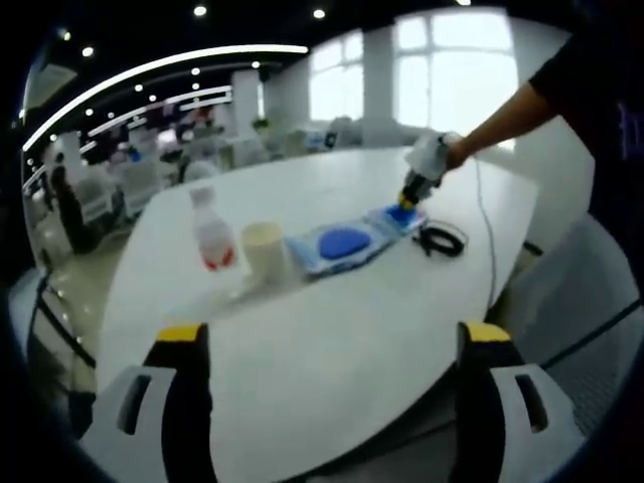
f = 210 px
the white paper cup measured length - 3.9 inches
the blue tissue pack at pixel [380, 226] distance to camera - 17.9 inches
